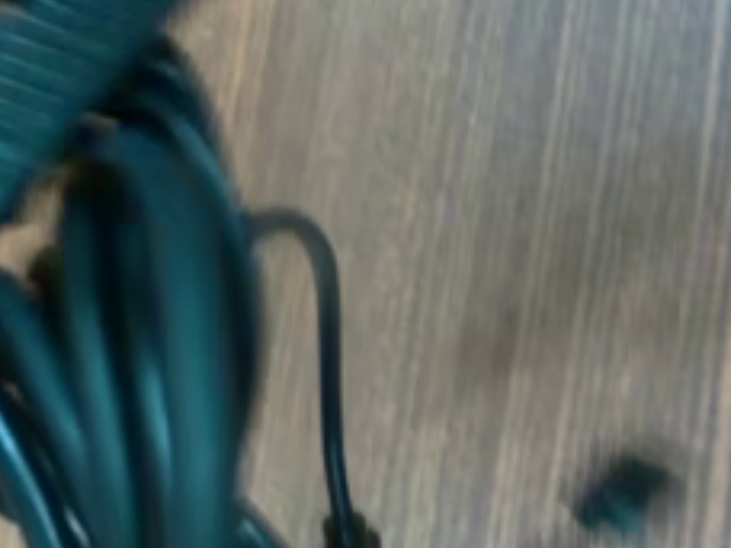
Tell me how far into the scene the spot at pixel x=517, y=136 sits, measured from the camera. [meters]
roughly 0.279 m
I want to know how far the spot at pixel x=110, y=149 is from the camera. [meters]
roughly 0.078 m
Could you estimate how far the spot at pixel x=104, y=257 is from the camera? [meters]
roughly 0.074 m
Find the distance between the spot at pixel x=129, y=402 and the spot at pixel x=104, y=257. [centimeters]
roughly 1.1 cm
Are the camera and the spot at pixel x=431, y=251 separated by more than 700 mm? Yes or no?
no
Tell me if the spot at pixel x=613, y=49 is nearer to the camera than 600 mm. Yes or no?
yes
